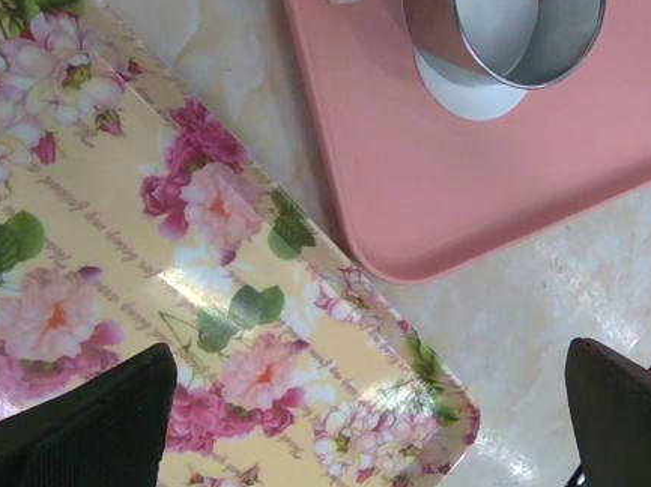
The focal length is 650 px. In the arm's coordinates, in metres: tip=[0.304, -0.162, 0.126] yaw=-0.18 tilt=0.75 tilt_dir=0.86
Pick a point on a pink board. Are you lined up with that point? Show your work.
Pink board: pixel (450, 185)
Going straight down, the gripper lands at: (249, 260)
Gap right in the picture ≈ 0.090 m
Gap up in the picture ≈ 0.024 m
Picture right, in the arm's axes = (cos(yaw), sin(yaw)) = (cos(-0.18), sin(-0.18)) = (0.984, -0.179)
Picture up, in the arm's axes = (-sin(yaw), cos(yaw)) = (0.179, 0.984)
Move = gap right × picture right + gap up × picture up = 0.090 × (0.984, -0.179) + 0.024 × (0.179, 0.984) = (0.093, 0.008) m
Target = tip + move = (0.304, -0.162) + (0.093, 0.008) = (0.397, -0.154) m
Distance to move = √(0.093² + 0.008²) = 0.093 m
Lined up (within 0.02 m)? 0.093 ≥ 0.02, so no
